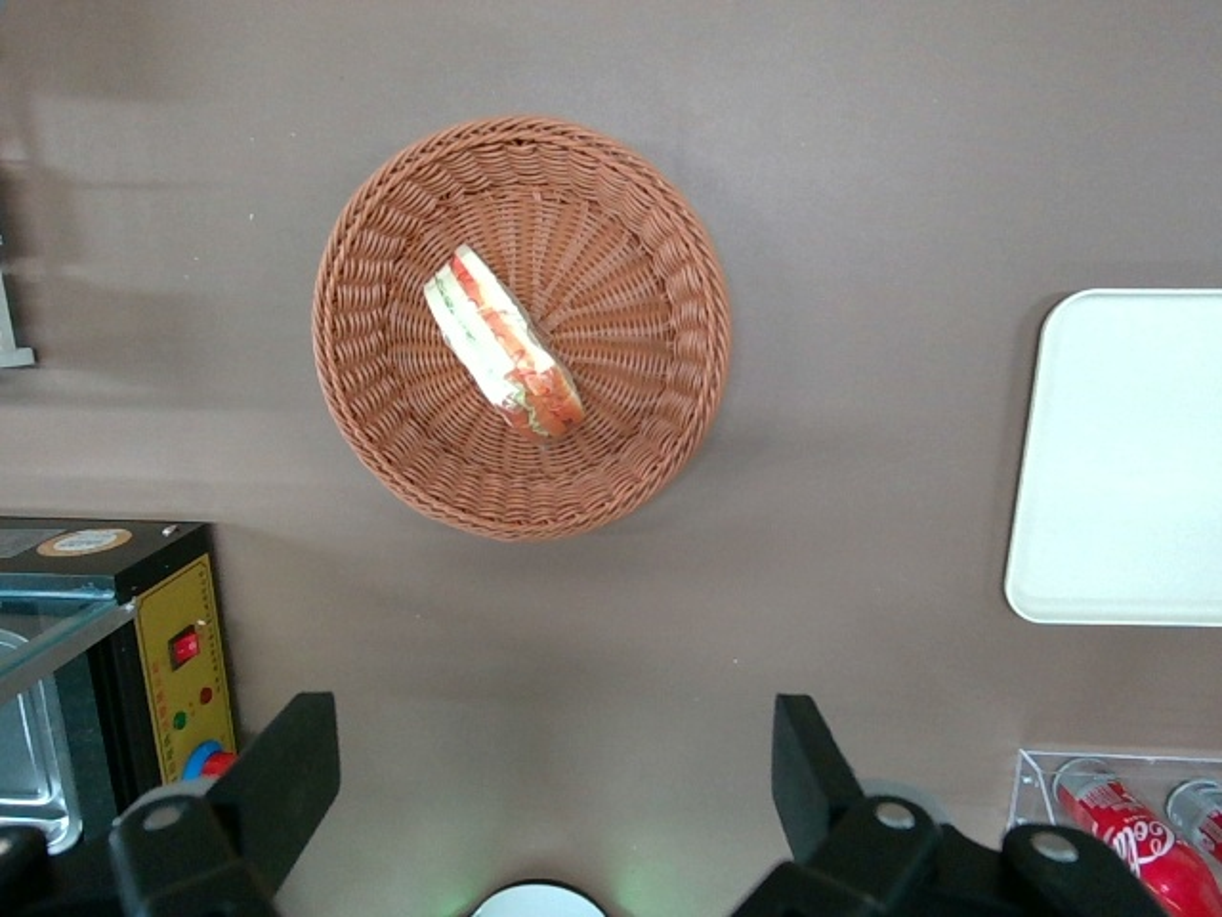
Can you estimate how wide the sandwich seen at (501, 341) actually is in cm?
Approximately 4.9 cm.

Can you estimate how wide the reddish-brown wicker basket seen at (642, 430) actually is in cm?
Approximately 29.3 cm.

Tell me how far into the scene the sandwich seen at (501, 341) sits, measured from the camera. [cm]
Approximately 47.3 cm.

